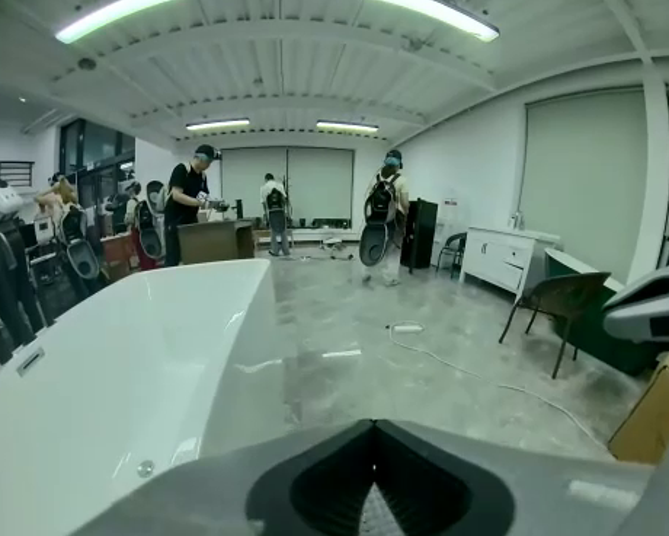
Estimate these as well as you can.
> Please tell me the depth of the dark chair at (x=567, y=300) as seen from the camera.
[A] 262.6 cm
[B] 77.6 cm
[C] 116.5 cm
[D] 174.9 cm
[B]
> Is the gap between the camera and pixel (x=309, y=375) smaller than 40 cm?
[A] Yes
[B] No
[B]
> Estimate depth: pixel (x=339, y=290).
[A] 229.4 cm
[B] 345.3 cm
[A]
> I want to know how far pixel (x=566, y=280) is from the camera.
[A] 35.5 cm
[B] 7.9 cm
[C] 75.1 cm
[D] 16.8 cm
[C]
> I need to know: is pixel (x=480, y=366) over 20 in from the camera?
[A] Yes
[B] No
[A]
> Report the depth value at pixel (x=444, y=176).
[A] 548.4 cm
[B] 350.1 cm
[B]
